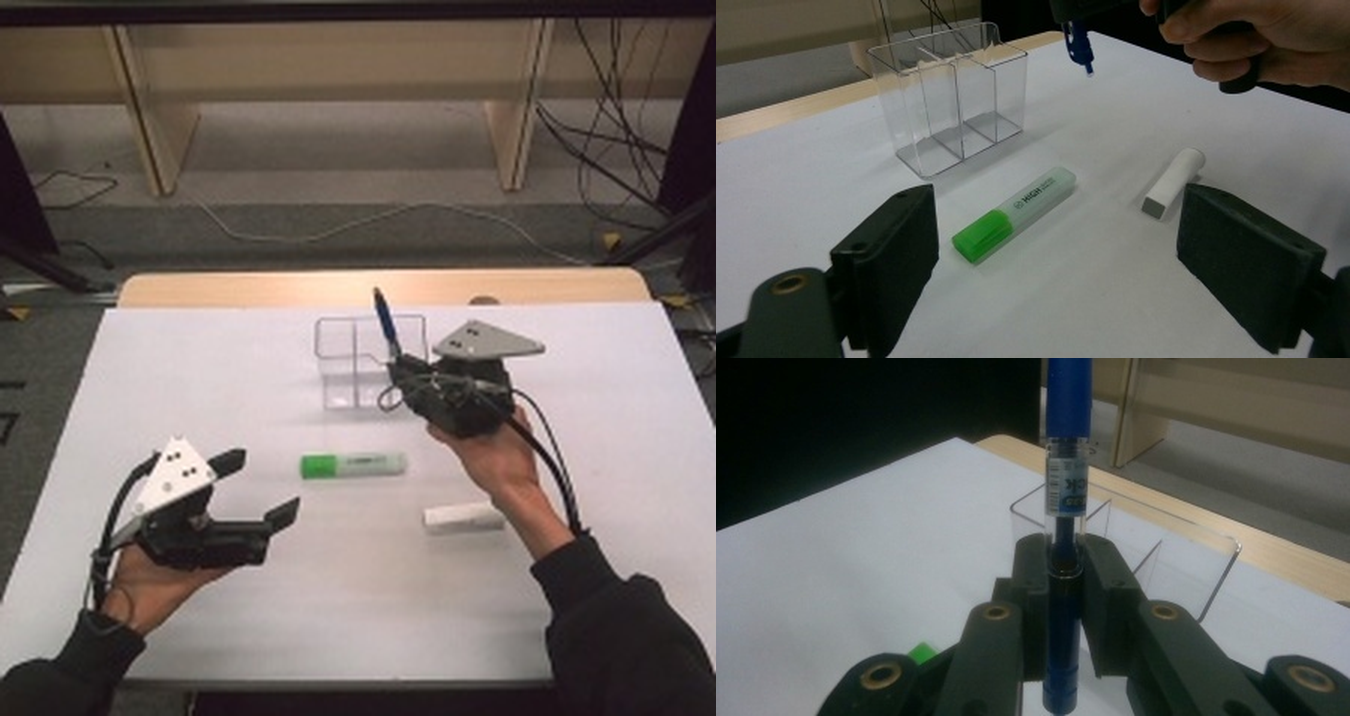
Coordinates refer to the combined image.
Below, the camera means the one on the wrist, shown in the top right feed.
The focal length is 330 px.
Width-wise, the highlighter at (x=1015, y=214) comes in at 1.1 in.
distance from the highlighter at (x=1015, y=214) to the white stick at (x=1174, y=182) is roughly 5.4 in
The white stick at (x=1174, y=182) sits 10.9 in from the camera.
